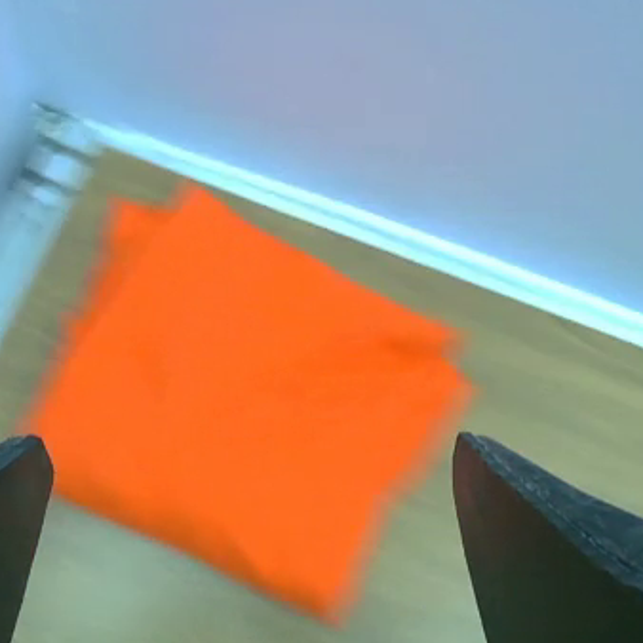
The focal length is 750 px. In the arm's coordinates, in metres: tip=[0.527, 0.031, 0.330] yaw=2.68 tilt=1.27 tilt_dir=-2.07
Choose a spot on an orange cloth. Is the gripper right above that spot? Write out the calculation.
Orange cloth: at (238, 406)
Going straight down, the gripper lands at: (209, 589)
Offset right in the image ≈ 0.015 m
Offset up in the image ≈ 0.114 m
Image right, in the arm's axes = (cos(yaw), sin(yaw)) = (cos(2.68), sin(2.68)) = (-0.895, 0.445)
Image up, in the arm's axes = (-sin(yaw), cos(yaw)) = (-0.445, -0.895)
Move = offset right · image right + offset up · image up = 0.015 · (-0.895, 0.445) + 0.114 · (-0.445, -0.895) = (-0.064, -0.095) m
Goal = tip + move = (0.527, 0.031) + (-0.064, -0.095) = (0.463, -0.064) m
Distance to move = √((-0.064)² + (-0.095)²) = 0.115 m
Lined up (within 0.02 m)? 0.115 ≥ 0.02, so no
